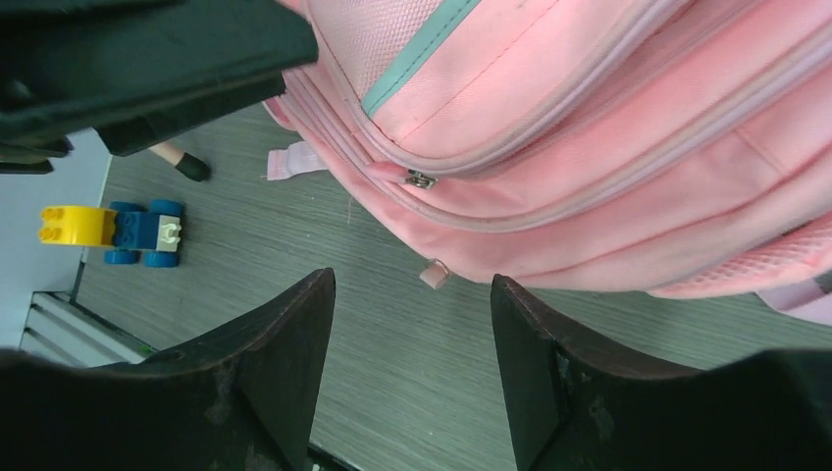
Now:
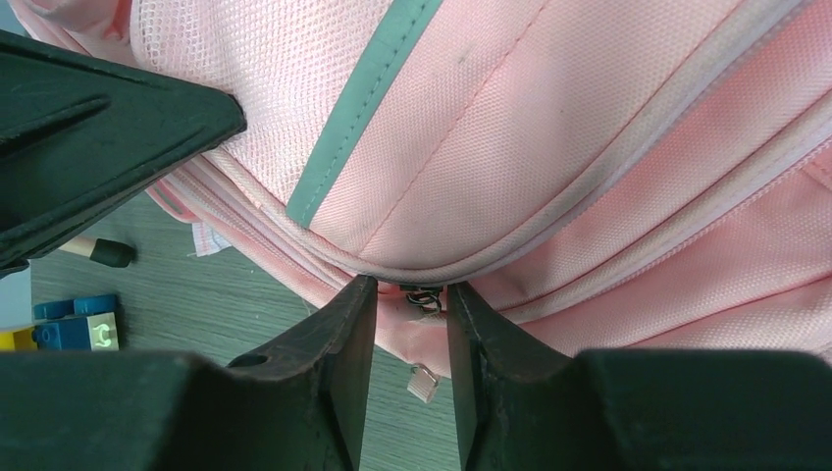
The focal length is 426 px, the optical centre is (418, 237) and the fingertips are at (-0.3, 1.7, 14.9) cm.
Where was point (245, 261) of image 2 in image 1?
[308, 188]
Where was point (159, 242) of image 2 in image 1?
[233, 166]
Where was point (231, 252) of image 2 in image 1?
[297, 180]
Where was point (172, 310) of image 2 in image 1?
[231, 223]
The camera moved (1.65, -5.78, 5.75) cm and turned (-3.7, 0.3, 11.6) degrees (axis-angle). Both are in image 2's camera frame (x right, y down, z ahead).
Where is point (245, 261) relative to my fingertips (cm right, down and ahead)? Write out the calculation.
In image 1: (308, 188)
Lens distortion: small
With the camera's turn undone = (308, 188) rotated by (3.7, -0.3, -11.6) degrees = (294, 184)
Parallax in y = 184 - 261 = -77 px
Pixels from centre = 184 - 237 = -53 px
Depth = (focal length * move down - pixels from centre * move ahead) / parallax = (426 * (-5.78) - (-53) * 5.75) / (-77) = (-2462.28 - (-304.75)) / (-77) = -2157.53 / (-77) = 28.0 cm
Right of the camera = (x - centre x) * depth / focal length = (245 - 418) * 28.0 / 426 = -11.4 cm
Down from the camera = (y - centre y) * depth / focal length = (261 - 237) * 28.0 / 426 = 1.6 cm
Offset = (right, down, depth) - fingertips = (-11.4, 1.6, 28.0) - (-0.3, 1.7, 14.9) = (-11.1, -0.1, 13.1) cm
Is that point where the fingertips would close? no
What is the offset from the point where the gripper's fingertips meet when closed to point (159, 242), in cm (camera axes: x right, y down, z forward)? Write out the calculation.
In image 1: (233, 166)
Lens distortion: small
With the camera's turn undone = (233, 166) rotated by (3.7, -0.3, -11.6) degrees = (215, 177)
Parallax in y = 177 - 242 = -65 px
Pixels from centre = 177 - 237 = -60 px
Depth = (focal length * move down - pixels from centre * move ahead) / parallax = (426 * (-5.78) - (-60) * 5.75) / (-65) = (-2462.28 - (-345)) / (-65) = -2117.28 / (-65) = 32.6 cm
Right of the camera ≈ -20.1 cm
Down from the camera ≈ 0.4 cm
Offset = (right, down, depth) - fingertips = (-20.1, 0.4, 32.6) - (-0.3, 1.7, 14.9) = (-19.8, -1.3, 17.7) cm
Is that point where the fingertips would close? no
